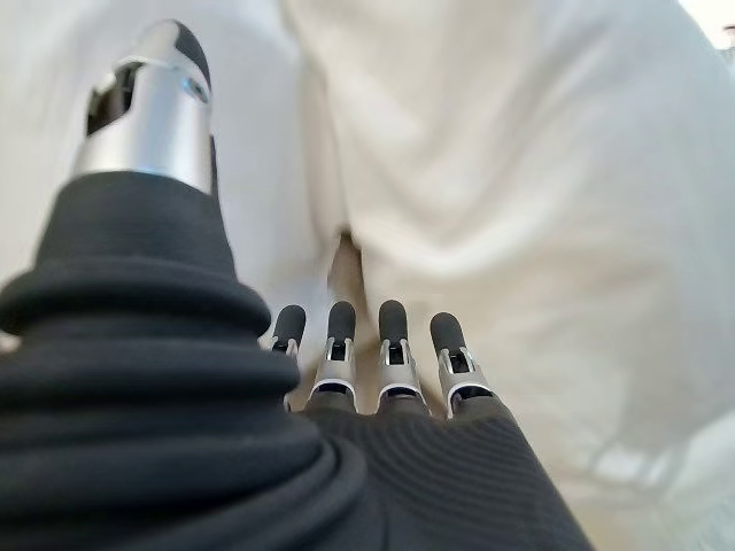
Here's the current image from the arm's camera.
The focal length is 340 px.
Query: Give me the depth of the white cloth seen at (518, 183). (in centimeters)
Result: 17.4 centimeters
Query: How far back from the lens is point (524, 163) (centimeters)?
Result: 17.3 centimeters
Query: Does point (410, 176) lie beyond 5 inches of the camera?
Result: yep
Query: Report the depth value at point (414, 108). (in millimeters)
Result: 175 millimeters
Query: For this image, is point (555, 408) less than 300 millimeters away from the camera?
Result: yep
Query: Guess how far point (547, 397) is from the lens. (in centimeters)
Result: 19.2 centimeters
